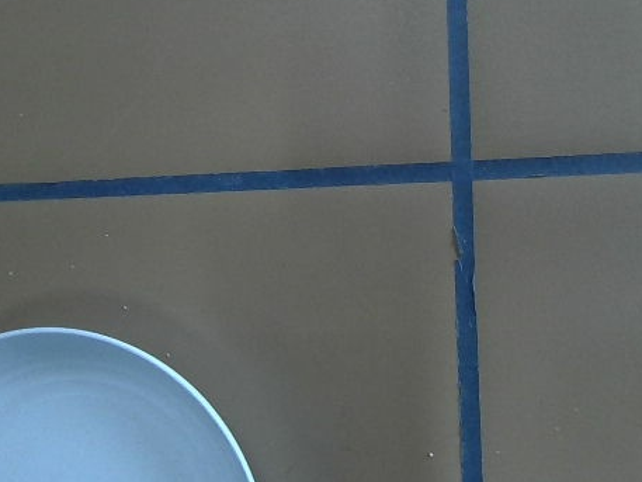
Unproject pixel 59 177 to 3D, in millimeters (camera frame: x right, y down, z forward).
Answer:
(-146, -35, 371)

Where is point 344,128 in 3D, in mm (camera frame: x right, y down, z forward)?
(13, -59, 338)

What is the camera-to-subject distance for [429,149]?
0.329 m

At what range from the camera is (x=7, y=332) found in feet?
1.130

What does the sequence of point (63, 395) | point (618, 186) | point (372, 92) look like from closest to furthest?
point (618, 186), point (372, 92), point (63, 395)

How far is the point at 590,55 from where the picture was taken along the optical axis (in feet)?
1.026

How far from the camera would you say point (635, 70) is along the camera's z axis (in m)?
0.308

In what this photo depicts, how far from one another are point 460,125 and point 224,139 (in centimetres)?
12.5

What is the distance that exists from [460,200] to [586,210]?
62 millimetres

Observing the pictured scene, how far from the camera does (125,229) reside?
36.2 centimetres

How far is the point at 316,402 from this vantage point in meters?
0.340

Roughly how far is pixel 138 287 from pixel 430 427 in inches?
6.79

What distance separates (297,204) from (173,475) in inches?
6.18

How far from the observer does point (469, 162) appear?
0.324m

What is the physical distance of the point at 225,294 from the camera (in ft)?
1.149

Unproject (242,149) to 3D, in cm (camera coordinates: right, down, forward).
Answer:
(-4.2, -4.9, 34.9)

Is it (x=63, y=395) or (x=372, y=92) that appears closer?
(x=372, y=92)

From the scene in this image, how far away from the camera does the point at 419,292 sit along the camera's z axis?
329 millimetres

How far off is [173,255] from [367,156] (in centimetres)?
11.7

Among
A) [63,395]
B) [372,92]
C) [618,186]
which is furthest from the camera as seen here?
[63,395]

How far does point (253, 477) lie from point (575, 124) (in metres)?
0.245

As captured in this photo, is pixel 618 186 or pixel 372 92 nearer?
pixel 618 186
